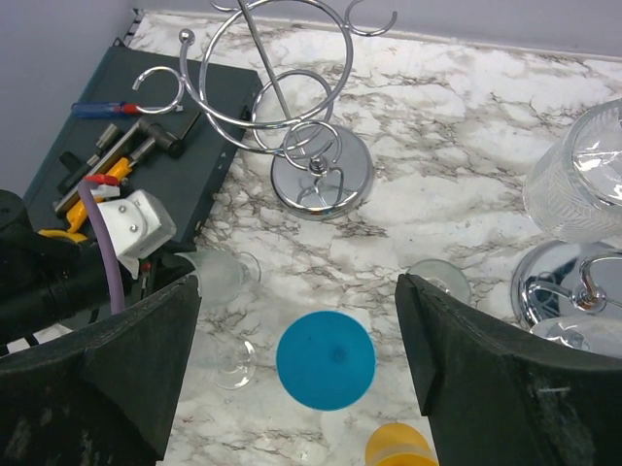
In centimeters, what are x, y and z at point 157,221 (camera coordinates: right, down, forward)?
(-12.3, -1.1, 29.8)

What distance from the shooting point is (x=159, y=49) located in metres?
0.690

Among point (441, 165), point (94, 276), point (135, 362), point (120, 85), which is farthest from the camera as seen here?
point (120, 85)

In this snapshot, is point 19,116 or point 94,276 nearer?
point 94,276

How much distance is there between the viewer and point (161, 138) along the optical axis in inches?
21.16

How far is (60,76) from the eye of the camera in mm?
656

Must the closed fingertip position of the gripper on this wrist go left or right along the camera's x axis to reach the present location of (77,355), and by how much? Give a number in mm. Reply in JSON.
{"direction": "left", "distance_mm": 42}

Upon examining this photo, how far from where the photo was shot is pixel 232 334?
0.508 meters

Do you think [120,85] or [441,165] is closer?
[441,165]

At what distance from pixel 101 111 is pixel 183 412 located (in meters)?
0.464

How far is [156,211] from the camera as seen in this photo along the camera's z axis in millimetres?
302

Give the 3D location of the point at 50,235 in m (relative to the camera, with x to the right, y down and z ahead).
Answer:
(-0.378, -0.001, 0.540)

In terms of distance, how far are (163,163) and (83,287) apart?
0.972 feet

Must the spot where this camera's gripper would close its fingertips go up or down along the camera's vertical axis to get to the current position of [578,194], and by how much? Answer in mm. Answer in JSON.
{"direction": "up", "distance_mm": 43}

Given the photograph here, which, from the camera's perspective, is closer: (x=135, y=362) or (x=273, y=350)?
(x=135, y=362)

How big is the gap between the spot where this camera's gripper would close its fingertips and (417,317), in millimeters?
46

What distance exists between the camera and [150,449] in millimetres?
106

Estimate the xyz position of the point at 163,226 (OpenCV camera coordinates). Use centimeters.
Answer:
(-12.0, -0.7, 30.5)

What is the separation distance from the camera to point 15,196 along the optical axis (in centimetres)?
27.9

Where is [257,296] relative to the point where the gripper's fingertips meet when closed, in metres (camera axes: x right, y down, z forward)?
(-0.071, 0.063, 0.369)

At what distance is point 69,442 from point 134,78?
66.7 centimetres

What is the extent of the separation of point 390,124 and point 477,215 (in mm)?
182

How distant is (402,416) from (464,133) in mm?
384

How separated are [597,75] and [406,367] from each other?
486mm

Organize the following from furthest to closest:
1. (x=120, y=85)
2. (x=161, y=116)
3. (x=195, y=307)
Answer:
1. (x=120, y=85)
2. (x=161, y=116)
3. (x=195, y=307)

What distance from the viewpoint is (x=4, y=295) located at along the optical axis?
275mm

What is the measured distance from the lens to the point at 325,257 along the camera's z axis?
51.8 cm
